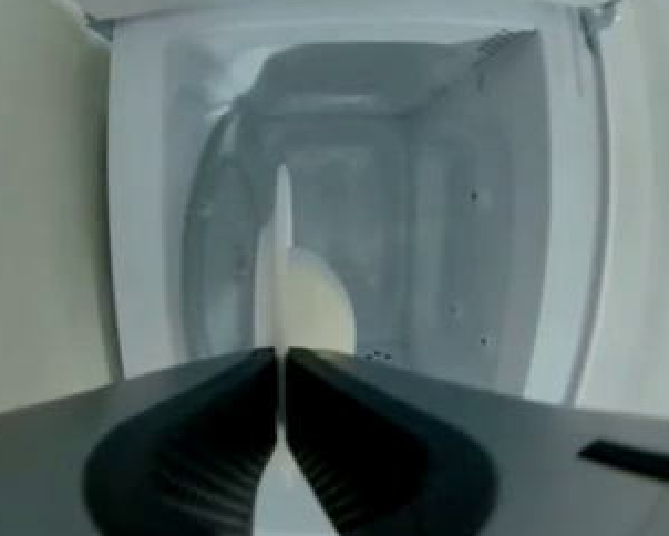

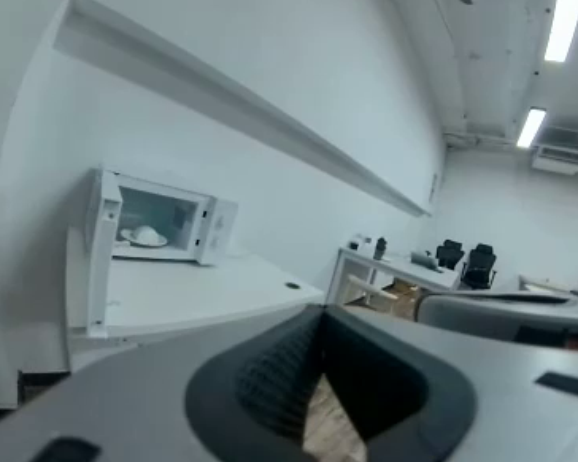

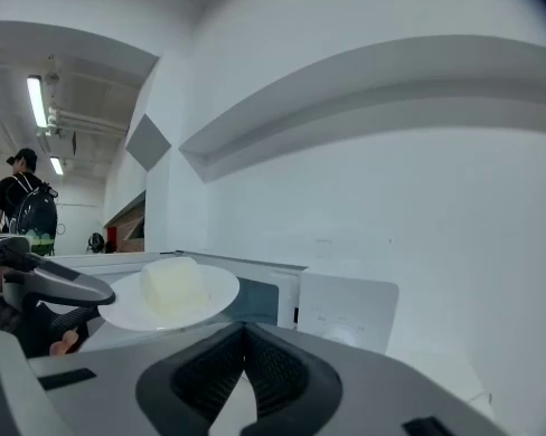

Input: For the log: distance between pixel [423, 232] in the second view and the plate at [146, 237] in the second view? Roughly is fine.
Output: About 468 centimeters.
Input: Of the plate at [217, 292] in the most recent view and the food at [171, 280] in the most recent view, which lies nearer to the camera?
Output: The food.
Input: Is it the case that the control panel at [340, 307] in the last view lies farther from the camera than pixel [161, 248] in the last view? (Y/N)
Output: N.
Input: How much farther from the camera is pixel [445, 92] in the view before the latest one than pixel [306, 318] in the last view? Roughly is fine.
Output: 225 centimeters.
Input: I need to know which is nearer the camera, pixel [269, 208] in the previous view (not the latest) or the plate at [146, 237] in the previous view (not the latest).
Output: The plate at [146, 237] in the previous view (not the latest).
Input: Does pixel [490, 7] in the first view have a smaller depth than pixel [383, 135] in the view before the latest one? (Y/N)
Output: Y.
